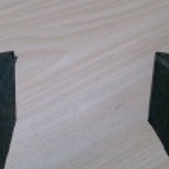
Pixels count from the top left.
**Question:** the camera and the point at (139, 154) more than 10 centimeters apart? Answer yes or no.
**Answer:** Yes

**Question:** At what distance from the camera does the point at (131, 88) appear, in cm?
**Answer:** 23.8 centimeters

**Question:** distance from the point at (131, 88) to the point at (13, 154), in cm?
**Answer:** 9.6 centimeters

**Question:** From the camera, how far is the point at (123, 49), in cm?
**Answer:** 26.1 centimeters

**Question:** For the point at (85, 145) and the point at (83, 14), whose distance to the camera is larger?
**Answer:** The point at (83, 14)

**Question:** Nearer to camera: the point at (13, 154), or the point at (140, 51)?
**Answer:** The point at (13, 154)

